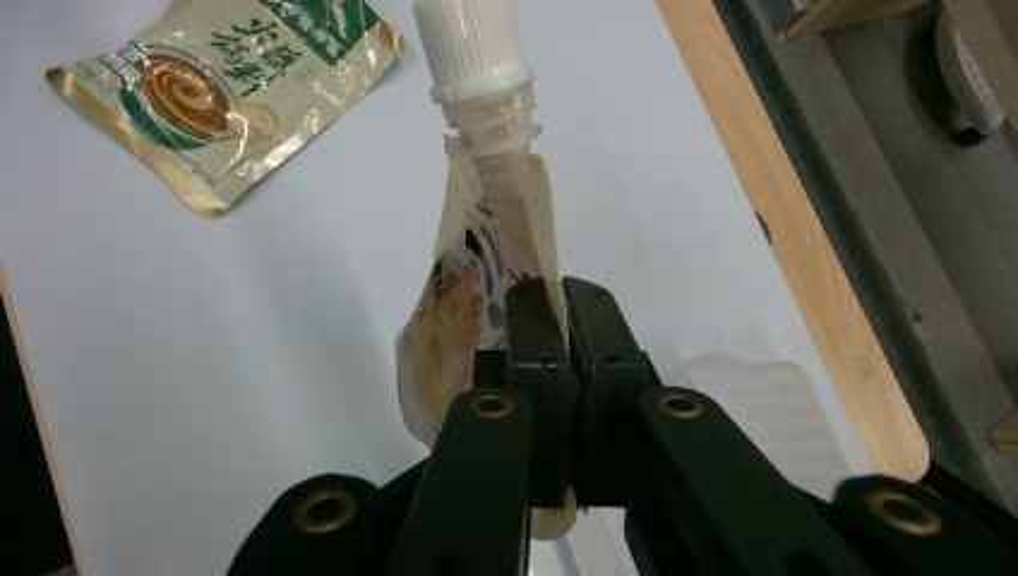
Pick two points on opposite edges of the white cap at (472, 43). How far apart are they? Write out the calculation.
True size ≈ 1.6 cm
Edge pixels: (426, 54), (517, 34)
Size in pixels = sqrt((517 - 426)^2 + (54 - 34)^2) = 93 px
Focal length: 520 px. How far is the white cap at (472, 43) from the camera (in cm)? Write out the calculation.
Distance from the camera = focal length * true size / size in pixels = 520 * 1.6 / 93 = 8.9 cm
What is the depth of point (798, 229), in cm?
46.9
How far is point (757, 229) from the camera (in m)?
0.43
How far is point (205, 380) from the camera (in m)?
0.29
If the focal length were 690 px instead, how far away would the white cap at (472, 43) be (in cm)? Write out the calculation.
Distance from the camera = focal length * true size / size in pixels = 690 * 1.6 / 93 = 11.9 cm
